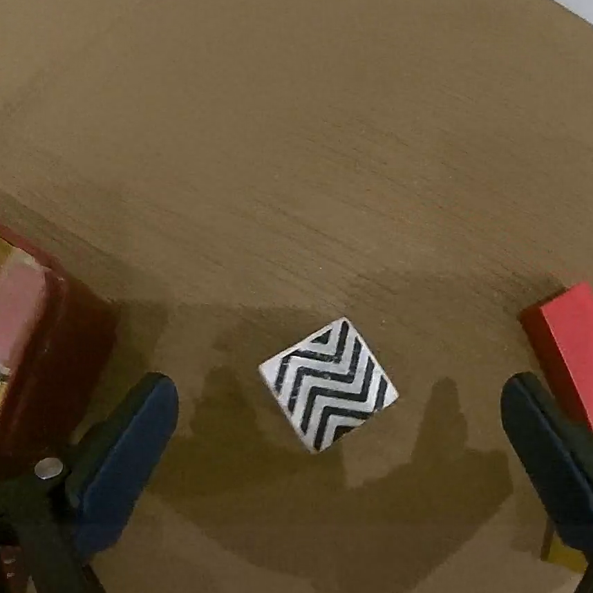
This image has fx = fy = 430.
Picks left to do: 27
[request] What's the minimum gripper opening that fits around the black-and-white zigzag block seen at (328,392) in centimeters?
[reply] 3.7
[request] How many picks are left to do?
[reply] There are 27 picks left to do.
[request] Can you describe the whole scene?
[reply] A small block with a black-and-white zigzag pattern sits on a brown surface, between two dark blue gripper fingers. A dark red object is partly in view at the left edge, and a red object with a bit of yellow below it is partly in view at the right edge. Shadows fall across the lower part of the surface.
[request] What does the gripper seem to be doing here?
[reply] It seems to be lining up to pick up a small object from the surface between its fingers.
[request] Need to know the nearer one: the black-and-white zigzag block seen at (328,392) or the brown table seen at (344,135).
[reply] black-and-white zigzag block
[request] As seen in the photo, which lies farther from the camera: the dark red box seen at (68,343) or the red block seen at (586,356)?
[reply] red block
